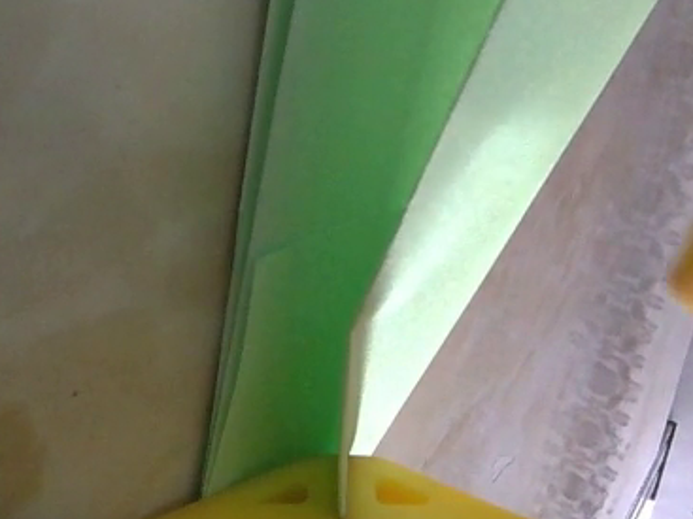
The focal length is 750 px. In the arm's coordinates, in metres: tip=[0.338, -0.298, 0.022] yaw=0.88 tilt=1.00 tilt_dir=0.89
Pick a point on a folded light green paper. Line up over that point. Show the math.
Folded light green paper: at (444, 46)
Spot straight below the gripper: (296, 469)
Gap right in the picture ≈ 0.014 m
Gap up in the picture ≈ 0.054 m
Picture right, in the arm's axes = (cos(yaw), sin(yaw)) = (cos(0.88), sin(0.88)) = (0.637, 0.771)
Picture up, in the arm's axes = (-sin(yaw), cos(yaw)) = (-0.771, 0.637)
Move = gap right × picture right + gap up × picture up = 0.014 × (0.637, 0.771) + 0.054 × (-0.771, 0.637) = (-0.033, 0.045) m
Goal = tip + move = (0.338, -0.298) + (-0.033, 0.045) = (0.305, -0.253) m
Length of the move = √((-0.033)² + 0.045²) = 0.056 m
Already lined up (within 0.02 m)? 0.056 ≥ 0.02, so no
